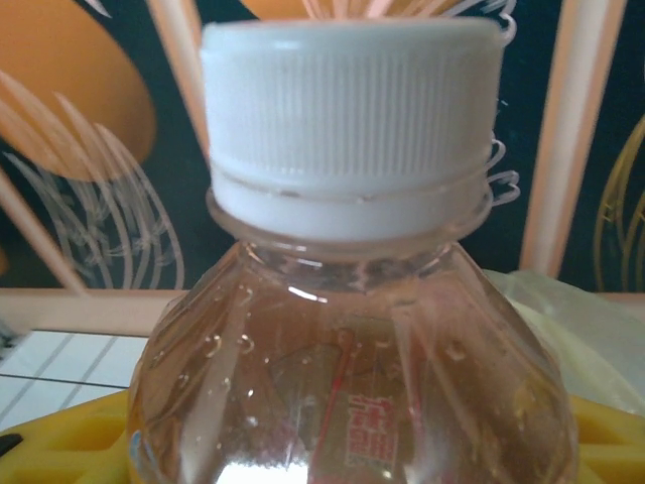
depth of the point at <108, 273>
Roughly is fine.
The camera's distance to the point at <108, 273> comes out to 62 cm.
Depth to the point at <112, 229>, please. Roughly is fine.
In camera coordinates, the point at <112, 229> has a depth of 56 cm.
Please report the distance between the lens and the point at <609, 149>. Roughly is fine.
Seen from the camera, the point at <609, 149> lies at a depth of 37 cm.
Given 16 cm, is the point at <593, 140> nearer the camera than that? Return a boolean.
false
